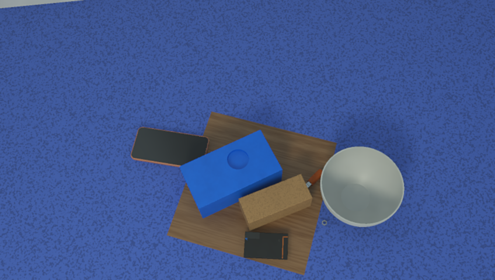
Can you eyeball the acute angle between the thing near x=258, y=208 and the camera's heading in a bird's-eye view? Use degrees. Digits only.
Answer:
72
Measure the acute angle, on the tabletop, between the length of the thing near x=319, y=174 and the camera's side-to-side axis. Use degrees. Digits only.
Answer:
46
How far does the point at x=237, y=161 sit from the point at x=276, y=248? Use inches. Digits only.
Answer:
7.4
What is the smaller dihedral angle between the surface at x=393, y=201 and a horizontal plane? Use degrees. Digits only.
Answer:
66
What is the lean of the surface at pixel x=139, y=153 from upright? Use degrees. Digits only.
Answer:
90
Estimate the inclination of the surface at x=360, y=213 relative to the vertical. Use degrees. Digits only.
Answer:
52
